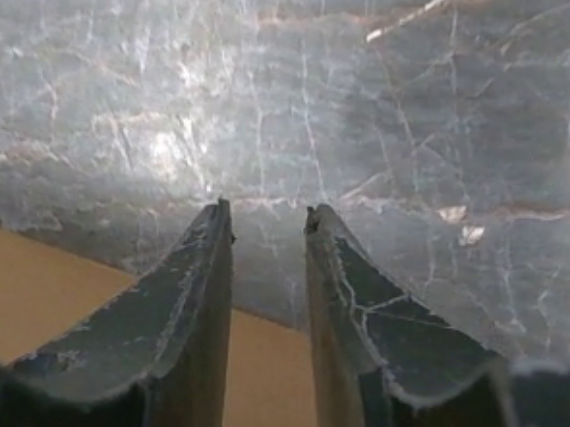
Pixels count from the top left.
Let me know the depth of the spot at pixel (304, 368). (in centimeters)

20.1

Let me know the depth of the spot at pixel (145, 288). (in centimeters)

10.1

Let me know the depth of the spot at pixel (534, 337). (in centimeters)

20.0

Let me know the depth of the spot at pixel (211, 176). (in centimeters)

20.4

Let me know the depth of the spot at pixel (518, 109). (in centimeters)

17.9

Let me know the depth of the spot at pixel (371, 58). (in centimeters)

18.2

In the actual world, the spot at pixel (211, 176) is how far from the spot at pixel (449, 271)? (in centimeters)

6.7

